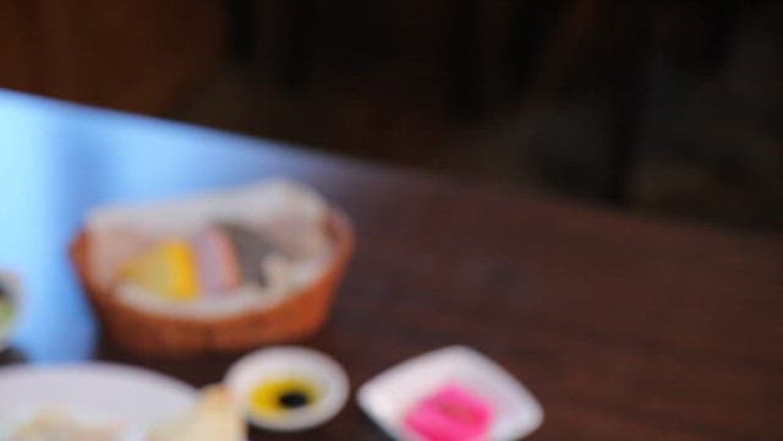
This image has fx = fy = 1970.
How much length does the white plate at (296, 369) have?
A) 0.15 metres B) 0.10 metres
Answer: B)
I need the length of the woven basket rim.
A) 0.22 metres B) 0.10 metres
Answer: A)
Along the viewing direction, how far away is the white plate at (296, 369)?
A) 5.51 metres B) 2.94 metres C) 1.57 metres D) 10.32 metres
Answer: C)
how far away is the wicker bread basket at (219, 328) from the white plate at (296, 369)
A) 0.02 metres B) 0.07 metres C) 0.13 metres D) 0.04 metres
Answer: B)
